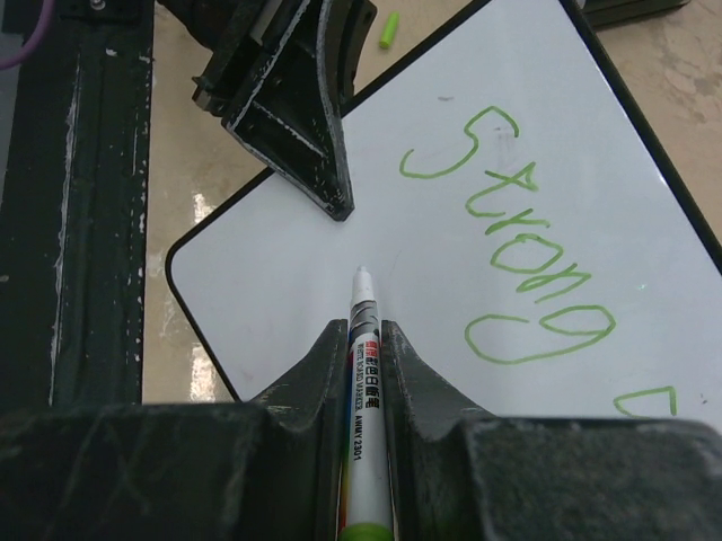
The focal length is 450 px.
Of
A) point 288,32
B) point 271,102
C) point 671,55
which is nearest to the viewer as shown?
point 288,32

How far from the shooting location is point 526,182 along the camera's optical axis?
21.5cm

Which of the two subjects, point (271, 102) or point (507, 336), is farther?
point (271, 102)

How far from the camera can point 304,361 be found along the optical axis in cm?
10.6

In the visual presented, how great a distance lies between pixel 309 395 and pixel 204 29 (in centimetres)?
25.1

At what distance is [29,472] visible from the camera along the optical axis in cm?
3.1

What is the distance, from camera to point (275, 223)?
28.0cm

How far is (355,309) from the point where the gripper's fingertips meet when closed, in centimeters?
1.0

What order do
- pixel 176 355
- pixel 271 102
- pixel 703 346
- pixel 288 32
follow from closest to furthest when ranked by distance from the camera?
pixel 703 346 → pixel 288 32 → pixel 271 102 → pixel 176 355

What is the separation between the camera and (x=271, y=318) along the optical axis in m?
0.292

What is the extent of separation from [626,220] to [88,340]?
0.378m

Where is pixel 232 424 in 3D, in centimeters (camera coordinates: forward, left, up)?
(3.4, 1.1, -1.1)

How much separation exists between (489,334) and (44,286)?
345 millimetres

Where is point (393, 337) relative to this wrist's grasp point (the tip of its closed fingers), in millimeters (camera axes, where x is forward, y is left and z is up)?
(-24, -8, 1)

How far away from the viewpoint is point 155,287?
371 mm

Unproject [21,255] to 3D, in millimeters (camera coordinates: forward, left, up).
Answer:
(354, 281, 18)

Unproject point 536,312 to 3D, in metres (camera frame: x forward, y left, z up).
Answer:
(0.221, -0.083, -0.018)

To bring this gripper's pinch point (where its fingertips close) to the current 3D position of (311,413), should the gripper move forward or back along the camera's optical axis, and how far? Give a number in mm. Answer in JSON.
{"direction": "back", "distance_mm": 76}

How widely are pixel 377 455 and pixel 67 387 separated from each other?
0.342 m

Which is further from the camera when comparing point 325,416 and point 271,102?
point 271,102

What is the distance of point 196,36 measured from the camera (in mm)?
263

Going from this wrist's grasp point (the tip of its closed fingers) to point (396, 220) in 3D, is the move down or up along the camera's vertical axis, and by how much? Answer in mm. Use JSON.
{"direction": "up", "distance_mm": 50}

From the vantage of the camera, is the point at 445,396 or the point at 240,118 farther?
the point at 240,118

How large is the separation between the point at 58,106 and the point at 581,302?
0.452 metres

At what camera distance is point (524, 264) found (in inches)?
8.69

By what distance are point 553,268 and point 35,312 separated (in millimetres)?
377

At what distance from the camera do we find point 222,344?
0.308m
